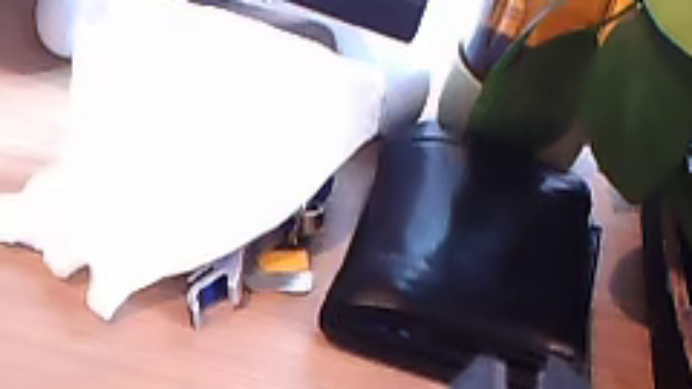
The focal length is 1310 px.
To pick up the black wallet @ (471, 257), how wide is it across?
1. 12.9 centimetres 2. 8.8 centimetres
2
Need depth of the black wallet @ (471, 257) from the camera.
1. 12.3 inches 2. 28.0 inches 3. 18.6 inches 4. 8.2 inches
3
